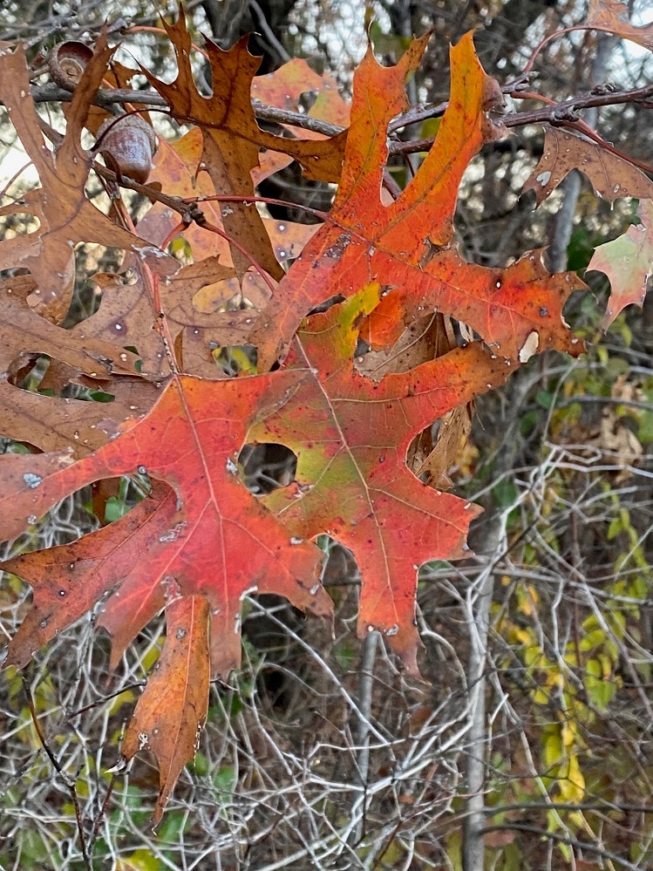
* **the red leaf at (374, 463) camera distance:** 0.226 m
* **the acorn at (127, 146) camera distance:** 0.263 m
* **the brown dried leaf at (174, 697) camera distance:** 0.218 m
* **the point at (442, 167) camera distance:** 0.226 m
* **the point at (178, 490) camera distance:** 0.211 m
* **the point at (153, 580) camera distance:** 0.206 m
